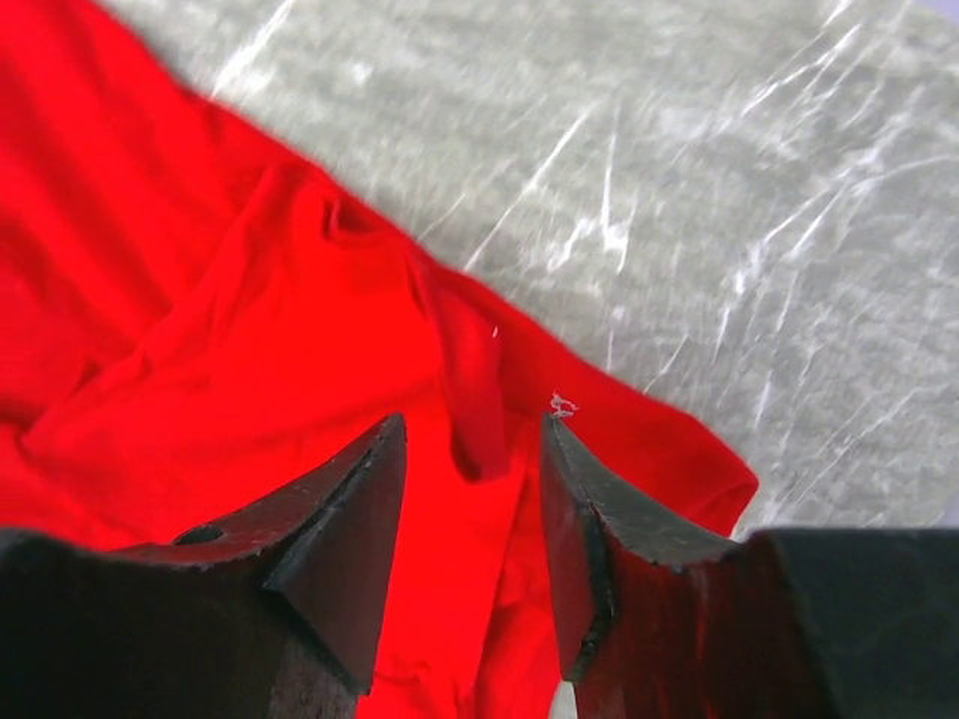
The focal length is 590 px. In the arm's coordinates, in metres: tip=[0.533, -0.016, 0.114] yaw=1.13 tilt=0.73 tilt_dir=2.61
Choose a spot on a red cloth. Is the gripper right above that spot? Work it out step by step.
Red cloth: at (215, 315)
Going straight down, the gripper lands at: (462, 378)
Offset right in the image ~ -0.094 m
Offset up in the image ~ 0.023 m
Image right, in the arm's axes = (cos(yaw), sin(yaw)) = (cos(1.13), sin(1.13)) = (0.427, 0.904)
Image up, in the arm's axes = (-sin(yaw), cos(yaw)) = (-0.904, 0.427)
Move = offset right * image right + offset up * image up = -0.094 * (0.427, 0.904) + 0.023 * (-0.904, 0.427) = (-0.061, -0.075) m
New position = tip + move = (0.533, -0.016) + (-0.061, -0.075) = (0.472, -0.091) m
Length of the move = sqrt((-0.061)**2 + (-0.075)**2) = 0.097 m
Lined up (within 0.02 m)? 0.097 >= 0.02, so no
